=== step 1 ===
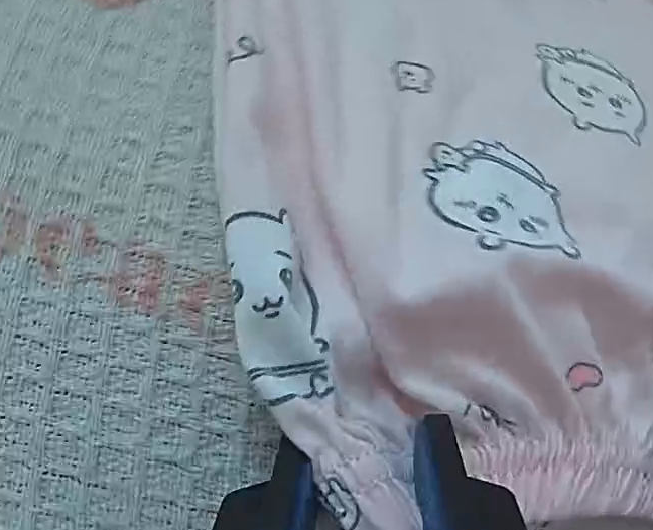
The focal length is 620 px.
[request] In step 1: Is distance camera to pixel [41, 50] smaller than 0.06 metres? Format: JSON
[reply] {"answer": false}
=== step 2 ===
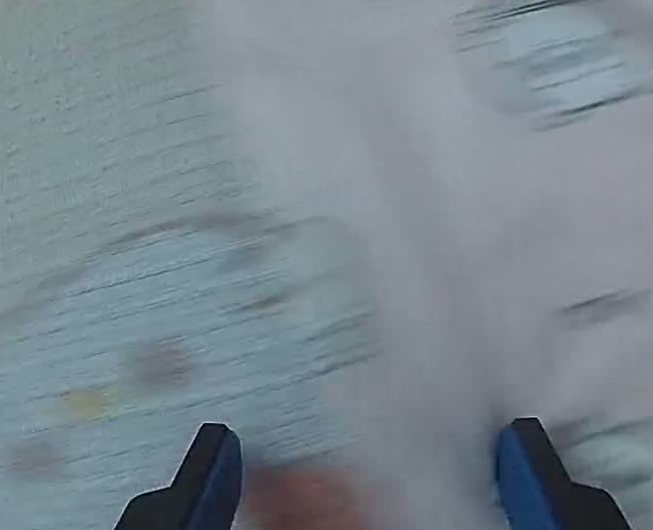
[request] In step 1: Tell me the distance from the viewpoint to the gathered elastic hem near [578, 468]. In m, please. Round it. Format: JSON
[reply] {"answer_m": 0.12}
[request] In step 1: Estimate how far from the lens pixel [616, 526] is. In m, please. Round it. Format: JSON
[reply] {"answer_m": 0.14}
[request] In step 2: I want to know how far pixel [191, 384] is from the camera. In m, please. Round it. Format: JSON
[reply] {"answer_m": 0.13}
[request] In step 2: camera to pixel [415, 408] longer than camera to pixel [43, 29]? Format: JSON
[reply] {"answer": false}
